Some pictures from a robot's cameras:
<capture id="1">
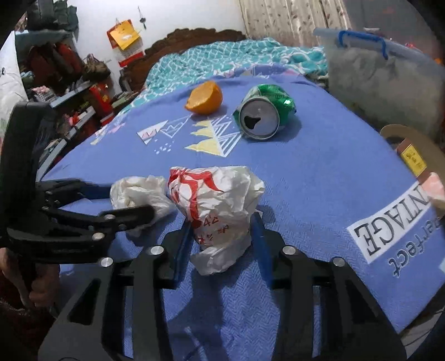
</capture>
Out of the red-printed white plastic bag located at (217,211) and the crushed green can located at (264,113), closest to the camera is the red-printed white plastic bag.
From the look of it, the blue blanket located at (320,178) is 6 inches from the camera.
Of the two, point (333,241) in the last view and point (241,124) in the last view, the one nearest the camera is point (333,241) in the last view.
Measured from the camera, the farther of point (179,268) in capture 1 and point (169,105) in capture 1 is point (169,105) in capture 1.
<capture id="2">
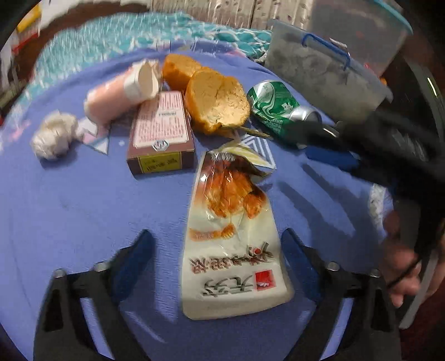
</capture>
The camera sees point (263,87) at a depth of 8 inches.
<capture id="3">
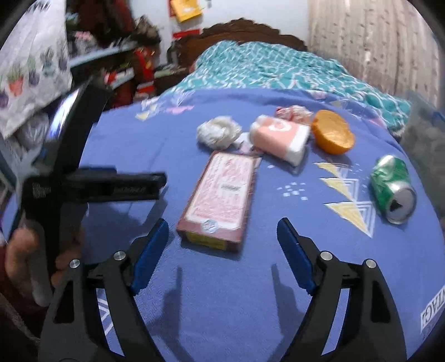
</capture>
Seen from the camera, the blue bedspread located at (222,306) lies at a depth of 5 inches.
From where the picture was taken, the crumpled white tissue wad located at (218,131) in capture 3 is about 10 inches away.
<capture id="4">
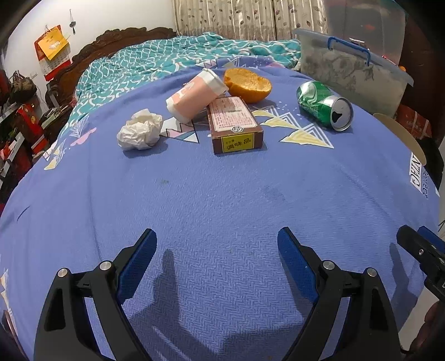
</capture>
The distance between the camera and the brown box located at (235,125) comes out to 8 inches.
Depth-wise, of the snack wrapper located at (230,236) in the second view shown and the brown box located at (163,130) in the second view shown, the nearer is the snack wrapper.
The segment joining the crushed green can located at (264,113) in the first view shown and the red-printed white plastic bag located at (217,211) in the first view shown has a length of 6 inches.
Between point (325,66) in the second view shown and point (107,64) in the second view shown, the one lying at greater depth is point (325,66) in the second view shown.
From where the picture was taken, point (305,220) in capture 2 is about 6 inches away.
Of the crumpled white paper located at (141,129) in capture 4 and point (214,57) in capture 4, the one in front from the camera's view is the crumpled white paper located at (141,129) in capture 4.
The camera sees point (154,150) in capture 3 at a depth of 11 inches.
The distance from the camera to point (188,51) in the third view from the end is 14 inches.
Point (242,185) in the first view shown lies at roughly 4 inches from the camera.
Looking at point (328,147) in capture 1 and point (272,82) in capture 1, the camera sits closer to point (328,147) in capture 1.
